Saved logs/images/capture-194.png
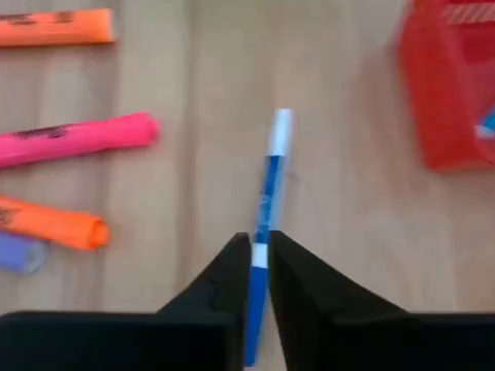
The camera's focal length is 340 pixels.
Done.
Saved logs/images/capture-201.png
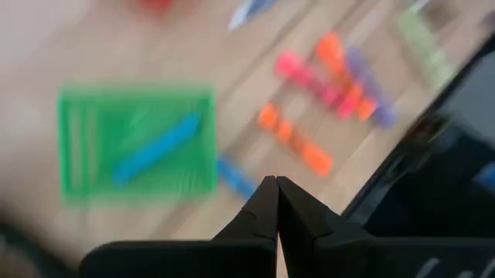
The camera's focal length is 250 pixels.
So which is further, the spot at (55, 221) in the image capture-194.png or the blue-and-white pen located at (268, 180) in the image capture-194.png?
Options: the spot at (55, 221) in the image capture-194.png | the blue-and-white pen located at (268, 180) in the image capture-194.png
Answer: the blue-and-white pen located at (268, 180) in the image capture-194.png
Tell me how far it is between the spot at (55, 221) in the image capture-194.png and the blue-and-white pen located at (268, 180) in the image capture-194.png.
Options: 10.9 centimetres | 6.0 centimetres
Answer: 10.9 centimetres
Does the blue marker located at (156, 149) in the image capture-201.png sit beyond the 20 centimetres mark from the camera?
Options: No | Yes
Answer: Yes
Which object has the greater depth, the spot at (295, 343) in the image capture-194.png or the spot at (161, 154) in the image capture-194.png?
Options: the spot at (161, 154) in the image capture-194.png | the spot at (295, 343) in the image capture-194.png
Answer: the spot at (161, 154) in the image capture-194.png
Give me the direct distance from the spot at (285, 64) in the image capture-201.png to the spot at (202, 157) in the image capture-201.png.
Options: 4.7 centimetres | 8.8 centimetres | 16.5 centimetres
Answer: 16.5 centimetres
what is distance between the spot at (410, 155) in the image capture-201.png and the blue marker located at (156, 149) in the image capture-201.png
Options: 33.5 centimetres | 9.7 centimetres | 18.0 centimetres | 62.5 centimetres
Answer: 33.5 centimetres
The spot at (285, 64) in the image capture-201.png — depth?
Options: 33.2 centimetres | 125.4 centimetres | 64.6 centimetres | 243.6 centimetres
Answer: 33.2 centimetres
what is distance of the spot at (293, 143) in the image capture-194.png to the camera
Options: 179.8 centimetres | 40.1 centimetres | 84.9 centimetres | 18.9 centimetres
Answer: 18.9 centimetres
